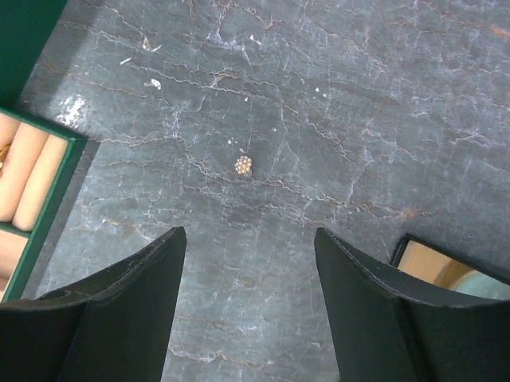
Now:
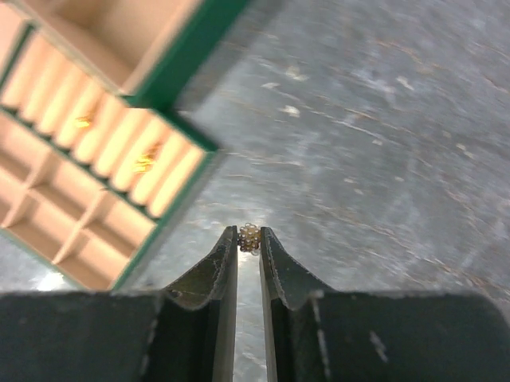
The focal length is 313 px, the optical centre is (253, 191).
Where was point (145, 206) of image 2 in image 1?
[8, 221]
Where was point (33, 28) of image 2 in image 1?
out of view
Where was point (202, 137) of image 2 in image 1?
[62, 128]
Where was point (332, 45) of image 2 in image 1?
[178, 13]
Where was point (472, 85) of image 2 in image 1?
[310, 34]
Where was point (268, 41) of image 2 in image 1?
[111, 16]
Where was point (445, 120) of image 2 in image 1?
[298, 68]
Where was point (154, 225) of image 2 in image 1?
[26, 241]
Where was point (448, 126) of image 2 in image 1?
[301, 73]
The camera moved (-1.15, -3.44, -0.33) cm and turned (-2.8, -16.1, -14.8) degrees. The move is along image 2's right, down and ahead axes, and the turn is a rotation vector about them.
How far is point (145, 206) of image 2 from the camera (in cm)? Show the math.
In image 1: (8, 221)
Lens distortion: small
Corrected for the turn = (8, 221) rotated by (2.8, 16.1, 14.8) degrees = (128, 159)
Parallax in y = 159 − 206 = -47 px
Pixels from centre = 159 − 191 = -32 px
Depth = (focal length × move down − pixels from centre × move ahead) ÷ parallax = (313 × (-3.44) − (-32) × (-0.33)) ÷ (-47) = (-1076.72 − 10.56) ÷ (-47) = -1087.28 ÷ (-47) = 23.1 cm
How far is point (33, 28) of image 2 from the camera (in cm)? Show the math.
In image 1: out of view, so can't triangulate
Depth ≈ 20.6 cm
